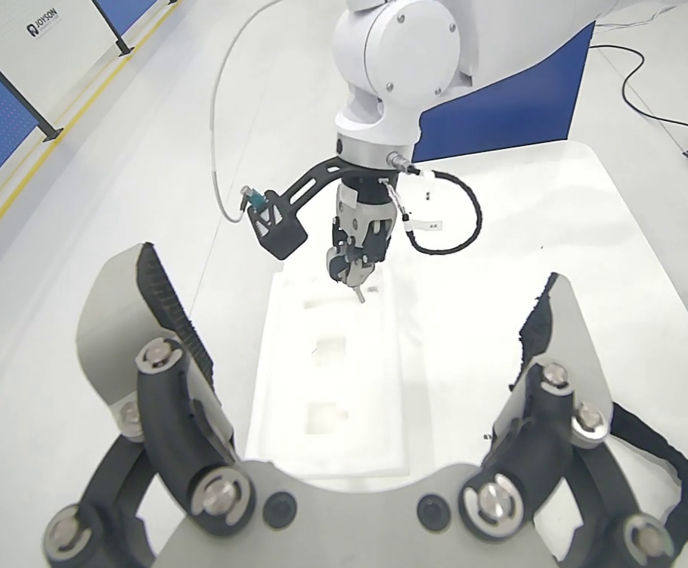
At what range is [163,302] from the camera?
0.323ft

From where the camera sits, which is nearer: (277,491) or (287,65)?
(277,491)

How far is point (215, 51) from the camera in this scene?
2928 mm

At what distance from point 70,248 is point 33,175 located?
3.835 feet

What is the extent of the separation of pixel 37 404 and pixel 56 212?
1284 millimetres

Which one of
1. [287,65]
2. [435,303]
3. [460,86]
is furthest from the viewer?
[287,65]

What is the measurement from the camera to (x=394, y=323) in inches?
20.40

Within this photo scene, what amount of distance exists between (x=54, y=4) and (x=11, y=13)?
0.452m

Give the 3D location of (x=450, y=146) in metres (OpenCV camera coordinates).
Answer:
(0.236, -0.305, 0.774)

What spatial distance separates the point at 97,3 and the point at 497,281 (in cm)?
458.2

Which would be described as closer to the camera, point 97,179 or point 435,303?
point 435,303

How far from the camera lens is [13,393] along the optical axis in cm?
150.5

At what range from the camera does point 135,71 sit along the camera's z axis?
318.9 cm

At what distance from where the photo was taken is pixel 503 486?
2.48 inches

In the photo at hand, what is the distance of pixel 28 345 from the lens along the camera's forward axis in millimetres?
1632

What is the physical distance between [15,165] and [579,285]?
3680mm

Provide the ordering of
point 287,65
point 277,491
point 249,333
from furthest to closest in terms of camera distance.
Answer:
point 287,65, point 249,333, point 277,491

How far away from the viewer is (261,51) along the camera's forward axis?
106.40 inches

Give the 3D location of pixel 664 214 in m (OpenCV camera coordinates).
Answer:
(1.121, -0.239, 1.165)

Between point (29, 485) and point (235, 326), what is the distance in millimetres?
889

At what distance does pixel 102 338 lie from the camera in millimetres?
85

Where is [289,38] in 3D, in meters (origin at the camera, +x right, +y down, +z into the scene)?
(-0.434, -1.947, 2.716)
